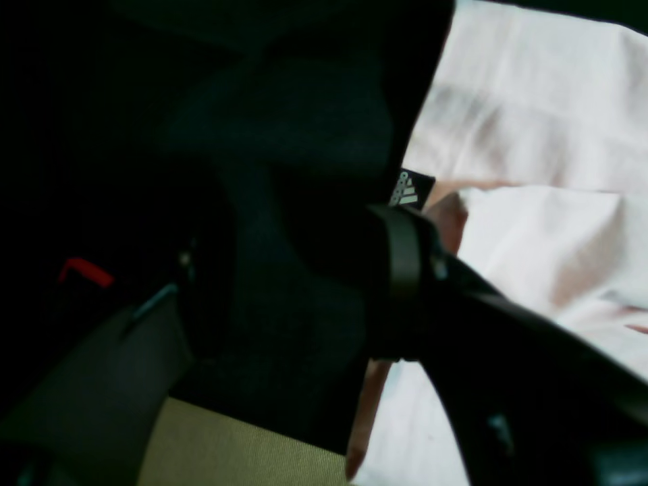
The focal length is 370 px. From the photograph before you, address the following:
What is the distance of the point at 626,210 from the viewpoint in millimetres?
156

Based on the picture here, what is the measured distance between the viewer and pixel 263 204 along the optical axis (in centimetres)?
18.5

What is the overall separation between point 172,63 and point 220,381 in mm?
167

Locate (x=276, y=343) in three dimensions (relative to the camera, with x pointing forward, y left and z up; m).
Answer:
(0.194, 0.026, -0.053)

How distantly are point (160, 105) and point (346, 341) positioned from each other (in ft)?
0.50

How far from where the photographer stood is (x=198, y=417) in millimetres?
204

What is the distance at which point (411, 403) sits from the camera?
170mm

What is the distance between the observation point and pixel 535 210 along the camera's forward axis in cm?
15.6

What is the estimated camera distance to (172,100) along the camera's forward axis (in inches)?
7.04

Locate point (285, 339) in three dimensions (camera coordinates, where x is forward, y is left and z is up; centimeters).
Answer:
(19.3, 2.1, -5.1)

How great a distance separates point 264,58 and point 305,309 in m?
0.12

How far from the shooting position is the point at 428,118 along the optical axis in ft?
0.52

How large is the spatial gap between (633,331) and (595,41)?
12.3 centimetres

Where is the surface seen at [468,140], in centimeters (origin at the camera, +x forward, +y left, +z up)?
(15.9, -6.1, 4.3)

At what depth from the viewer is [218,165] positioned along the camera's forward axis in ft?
0.60

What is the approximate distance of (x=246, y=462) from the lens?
0.660 ft

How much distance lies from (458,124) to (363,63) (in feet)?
0.17

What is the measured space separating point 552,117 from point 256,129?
13.0 cm
